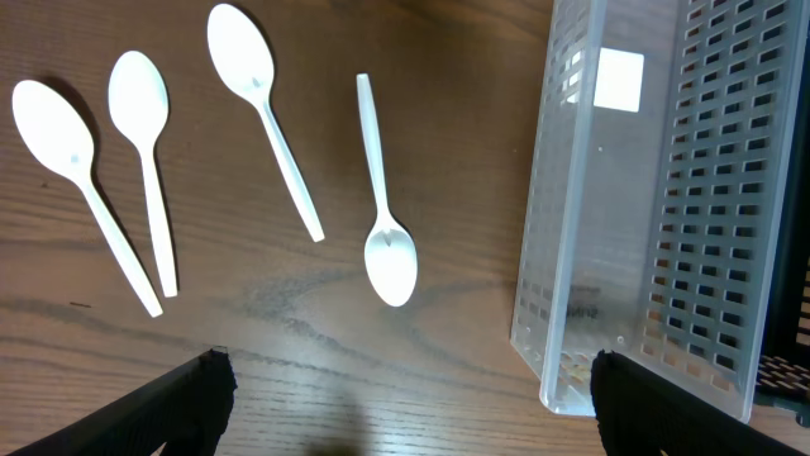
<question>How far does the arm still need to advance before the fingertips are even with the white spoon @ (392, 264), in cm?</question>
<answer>18.8 cm</answer>
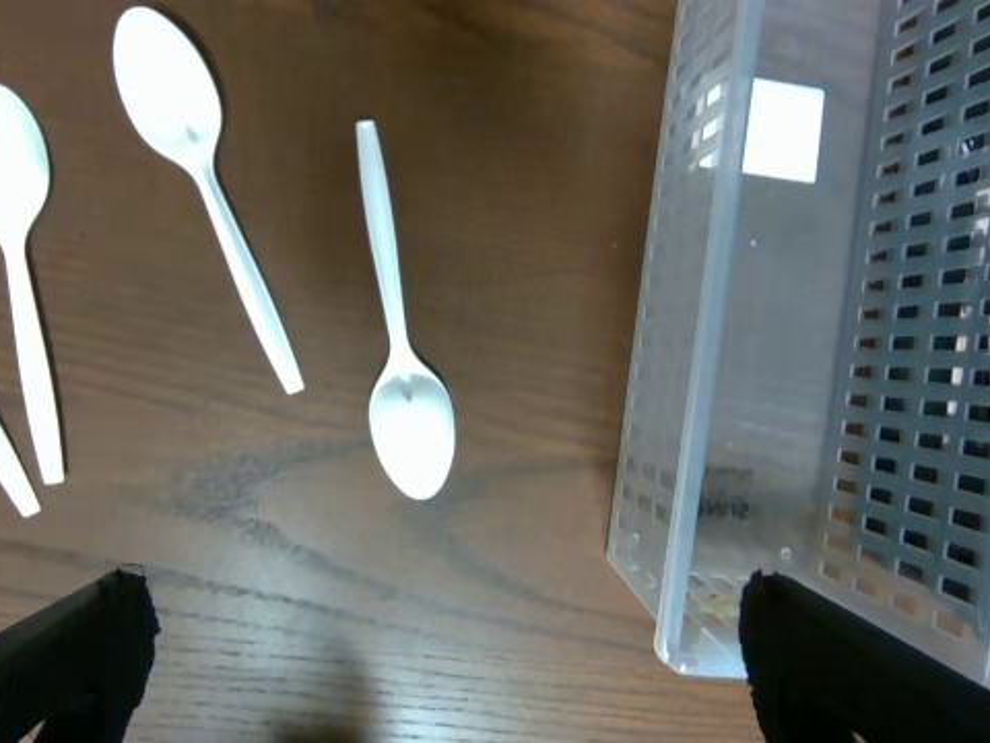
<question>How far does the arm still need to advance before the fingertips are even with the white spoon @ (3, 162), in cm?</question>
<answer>21.4 cm</answer>
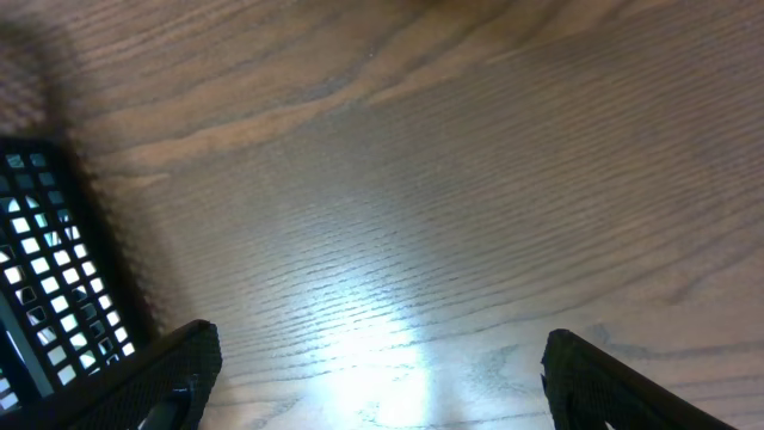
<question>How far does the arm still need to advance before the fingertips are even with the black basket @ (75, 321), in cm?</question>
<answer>10.6 cm</answer>
